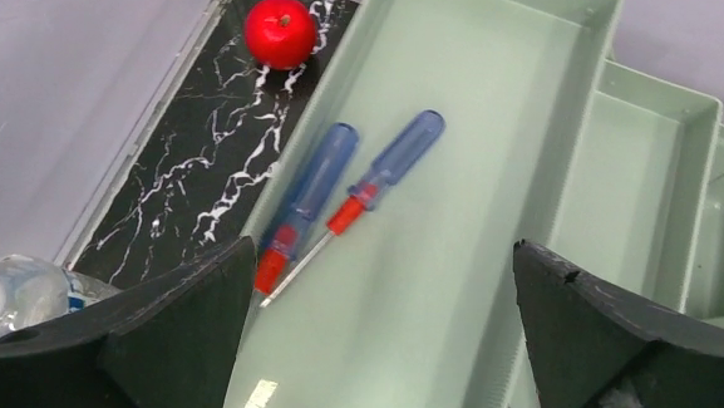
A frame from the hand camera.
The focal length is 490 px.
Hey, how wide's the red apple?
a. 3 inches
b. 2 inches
a. 3 inches
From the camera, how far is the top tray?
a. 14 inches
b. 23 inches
a. 14 inches
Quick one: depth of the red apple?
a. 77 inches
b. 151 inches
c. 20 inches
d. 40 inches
c. 20 inches
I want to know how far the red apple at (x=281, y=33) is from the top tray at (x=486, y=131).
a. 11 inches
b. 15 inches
a. 11 inches
